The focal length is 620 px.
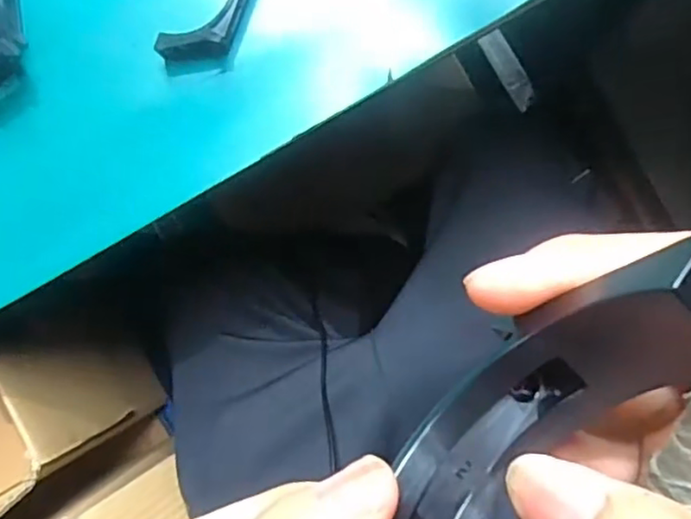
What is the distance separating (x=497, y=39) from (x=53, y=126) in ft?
2.31

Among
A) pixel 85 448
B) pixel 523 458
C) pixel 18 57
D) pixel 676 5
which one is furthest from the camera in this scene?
pixel 676 5

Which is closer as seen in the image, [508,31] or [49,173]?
[49,173]

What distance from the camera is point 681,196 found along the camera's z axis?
883 millimetres

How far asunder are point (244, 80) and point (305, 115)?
0.155ft

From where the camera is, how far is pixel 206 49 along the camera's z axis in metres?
0.40

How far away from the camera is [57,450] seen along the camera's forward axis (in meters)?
0.49

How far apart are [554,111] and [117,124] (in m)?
0.72

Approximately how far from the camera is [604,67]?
0.88 meters

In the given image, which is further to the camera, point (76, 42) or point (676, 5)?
point (676, 5)

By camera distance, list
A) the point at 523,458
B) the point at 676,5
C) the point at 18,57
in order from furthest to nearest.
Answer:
1. the point at 676,5
2. the point at 18,57
3. the point at 523,458

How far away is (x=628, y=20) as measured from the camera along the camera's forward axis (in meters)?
0.86

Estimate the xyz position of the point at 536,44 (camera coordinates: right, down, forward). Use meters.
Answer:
(0.279, -0.315, 0.914)

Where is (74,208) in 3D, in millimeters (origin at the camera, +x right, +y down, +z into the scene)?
(-183, -35, 412)

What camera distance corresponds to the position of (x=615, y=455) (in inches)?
5.65

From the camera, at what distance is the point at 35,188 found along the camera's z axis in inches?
16.31

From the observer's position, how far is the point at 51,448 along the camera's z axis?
19.22 inches

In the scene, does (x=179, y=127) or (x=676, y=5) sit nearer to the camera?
(x=179, y=127)

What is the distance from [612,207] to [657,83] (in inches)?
7.16

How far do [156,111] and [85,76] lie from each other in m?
0.06

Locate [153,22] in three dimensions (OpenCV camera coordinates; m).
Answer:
(-0.128, -0.158, 0.403)

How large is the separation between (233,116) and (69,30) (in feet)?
0.42

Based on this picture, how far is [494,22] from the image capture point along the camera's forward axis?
0.39 meters
